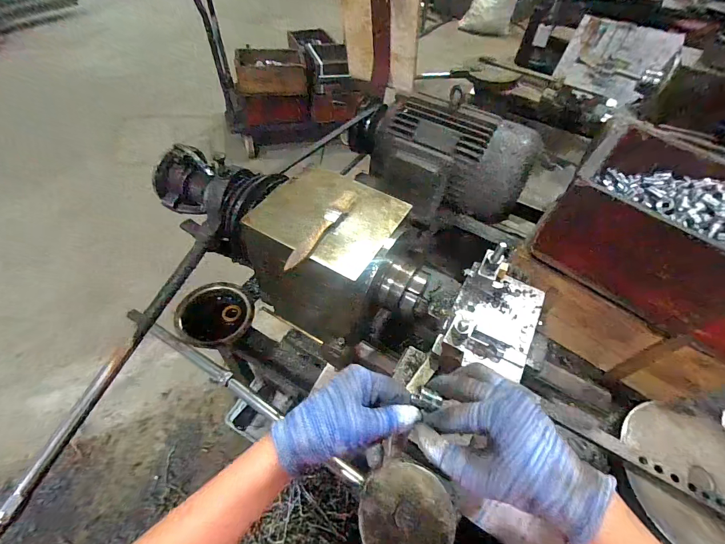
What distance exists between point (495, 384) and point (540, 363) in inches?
10.99

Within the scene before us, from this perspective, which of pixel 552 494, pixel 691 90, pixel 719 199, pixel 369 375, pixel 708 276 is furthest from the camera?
pixel 691 90

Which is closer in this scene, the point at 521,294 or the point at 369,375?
the point at 369,375

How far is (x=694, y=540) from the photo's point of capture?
391 millimetres

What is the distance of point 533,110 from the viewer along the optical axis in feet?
3.66

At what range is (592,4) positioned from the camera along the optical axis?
2057 millimetres

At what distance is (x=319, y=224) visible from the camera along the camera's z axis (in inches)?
17.15

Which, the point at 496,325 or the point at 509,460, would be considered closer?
the point at 509,460

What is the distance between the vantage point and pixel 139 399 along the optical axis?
117.2cm

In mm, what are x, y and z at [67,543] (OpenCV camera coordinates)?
(-864, 793, 1012)

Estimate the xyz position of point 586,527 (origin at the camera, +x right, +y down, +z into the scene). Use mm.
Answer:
(149, 171, 231)

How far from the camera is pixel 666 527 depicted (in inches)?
15.64

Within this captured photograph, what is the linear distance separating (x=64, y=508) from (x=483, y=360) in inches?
51.70

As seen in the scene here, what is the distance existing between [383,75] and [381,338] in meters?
0.70

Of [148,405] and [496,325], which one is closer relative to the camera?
[496,325]

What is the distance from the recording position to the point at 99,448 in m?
1.09

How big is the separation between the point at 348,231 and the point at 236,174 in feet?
0.71

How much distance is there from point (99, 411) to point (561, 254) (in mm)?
1341

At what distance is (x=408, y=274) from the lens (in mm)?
459

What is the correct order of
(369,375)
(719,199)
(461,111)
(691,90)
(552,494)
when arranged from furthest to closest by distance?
(691,90) → (461,111) → (719,199) → (369,375) → (552,494)

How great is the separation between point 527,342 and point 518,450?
0.25 meters

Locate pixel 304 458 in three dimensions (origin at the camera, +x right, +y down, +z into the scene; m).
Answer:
(-0.046, 0.148, 0.274)

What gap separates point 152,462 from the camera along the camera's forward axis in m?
1.15
